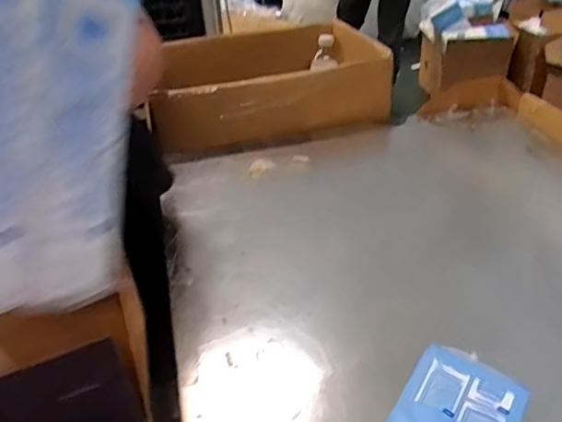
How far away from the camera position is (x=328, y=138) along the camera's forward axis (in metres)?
1.050

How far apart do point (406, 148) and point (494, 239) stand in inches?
10.49

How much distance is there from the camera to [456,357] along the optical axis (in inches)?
17.22

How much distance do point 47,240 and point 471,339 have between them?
0.496 metres

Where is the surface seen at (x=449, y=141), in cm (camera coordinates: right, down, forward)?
(32.1, -13.3, 100.4)

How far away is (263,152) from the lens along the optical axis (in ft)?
3.213

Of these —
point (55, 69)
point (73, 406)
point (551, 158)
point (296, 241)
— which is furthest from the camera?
point (551, 158)

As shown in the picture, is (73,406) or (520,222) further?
(520,222)

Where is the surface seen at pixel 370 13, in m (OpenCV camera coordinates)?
(0.389, -0.855, 2.275)

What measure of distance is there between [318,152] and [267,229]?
24.8 centimetres

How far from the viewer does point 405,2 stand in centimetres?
222.2

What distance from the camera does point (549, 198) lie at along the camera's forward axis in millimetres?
840

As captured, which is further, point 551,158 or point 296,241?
point 551,158

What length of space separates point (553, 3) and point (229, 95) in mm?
2089

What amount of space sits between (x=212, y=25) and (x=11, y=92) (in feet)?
3.800

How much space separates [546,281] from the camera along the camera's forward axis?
71.1 centimetres

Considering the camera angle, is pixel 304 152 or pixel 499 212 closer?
pixel 499 212

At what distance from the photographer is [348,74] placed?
1.033 metres

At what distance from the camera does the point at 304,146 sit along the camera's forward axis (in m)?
1.013

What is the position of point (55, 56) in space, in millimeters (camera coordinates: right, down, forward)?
(-164, -112, 382)

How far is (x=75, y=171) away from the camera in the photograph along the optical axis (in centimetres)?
43.4

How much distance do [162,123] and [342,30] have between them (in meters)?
0.524

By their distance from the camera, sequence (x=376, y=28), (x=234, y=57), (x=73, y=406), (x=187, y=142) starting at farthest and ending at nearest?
1. (x=376, y=28)
2. (x=234, y=57)
3. (x=187, y=142)
4. (x=73, y=406)
